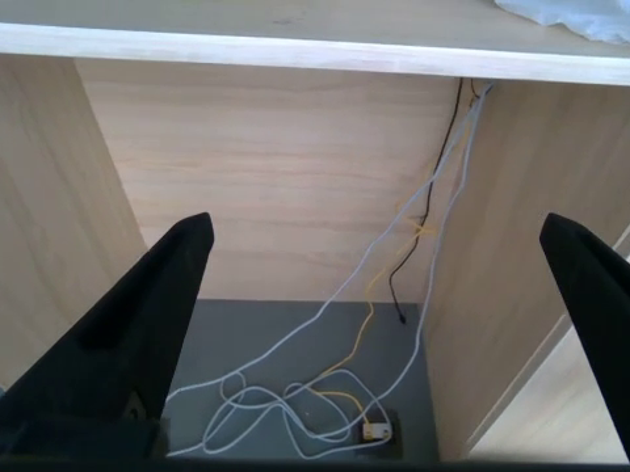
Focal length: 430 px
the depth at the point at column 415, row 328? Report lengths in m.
about 1.223 m
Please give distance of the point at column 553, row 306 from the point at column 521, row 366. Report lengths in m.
about 0.134 m
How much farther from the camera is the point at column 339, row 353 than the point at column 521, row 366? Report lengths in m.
about 0.570 m
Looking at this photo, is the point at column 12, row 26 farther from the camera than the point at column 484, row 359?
no
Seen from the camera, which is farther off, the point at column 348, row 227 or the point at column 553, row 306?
the point at column 348, row 227
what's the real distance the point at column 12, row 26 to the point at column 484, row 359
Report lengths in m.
about 0.762 m
